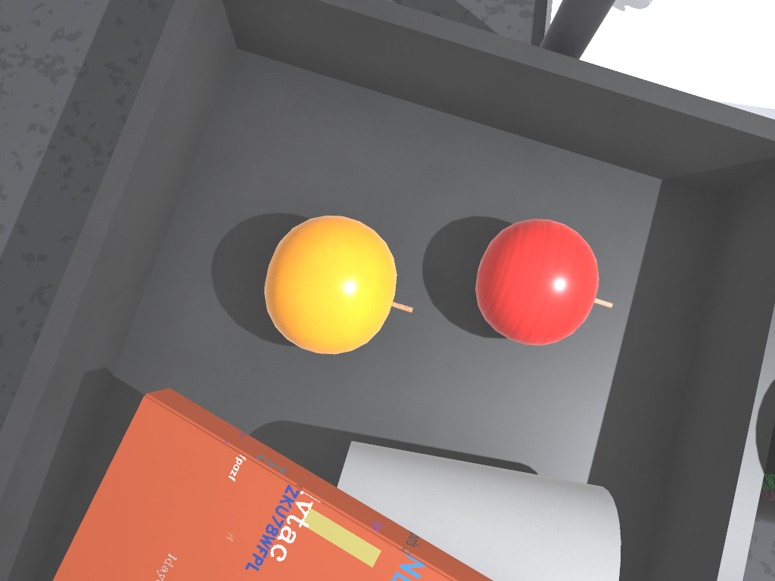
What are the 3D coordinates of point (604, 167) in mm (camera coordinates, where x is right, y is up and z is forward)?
(118, 67, 397)

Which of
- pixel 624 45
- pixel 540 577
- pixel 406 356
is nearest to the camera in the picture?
pixel 540 577

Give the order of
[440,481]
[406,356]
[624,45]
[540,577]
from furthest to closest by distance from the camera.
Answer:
1. [624,45]
2. [406,356]
3. [440,481]
4. [540,577]

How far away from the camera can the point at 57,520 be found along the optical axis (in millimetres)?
352

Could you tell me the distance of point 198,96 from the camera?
363 millimetres

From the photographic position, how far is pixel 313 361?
14.59 inches

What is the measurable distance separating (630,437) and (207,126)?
0.28m

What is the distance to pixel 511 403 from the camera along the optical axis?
0.37m

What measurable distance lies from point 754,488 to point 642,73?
0.733ft

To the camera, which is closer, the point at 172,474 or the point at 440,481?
the point at 172,474

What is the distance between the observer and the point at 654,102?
32.7cm

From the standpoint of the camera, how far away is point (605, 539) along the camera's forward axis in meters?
0.28

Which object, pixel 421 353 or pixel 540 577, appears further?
pixel 421 353

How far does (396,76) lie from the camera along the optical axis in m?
0.38

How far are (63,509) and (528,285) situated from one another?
0.809 ft

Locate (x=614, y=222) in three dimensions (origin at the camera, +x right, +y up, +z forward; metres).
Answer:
(0.122, 0.036, 0.391)

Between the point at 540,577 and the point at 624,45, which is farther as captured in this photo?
the point at 624,45

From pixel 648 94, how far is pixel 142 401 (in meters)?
0.25

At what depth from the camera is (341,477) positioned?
11.45 inches

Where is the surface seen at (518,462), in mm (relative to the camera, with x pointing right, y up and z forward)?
(66, -87, 366)

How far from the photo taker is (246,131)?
1.284ft

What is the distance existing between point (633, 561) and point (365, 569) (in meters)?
0.17

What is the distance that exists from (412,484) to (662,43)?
279 millimetres
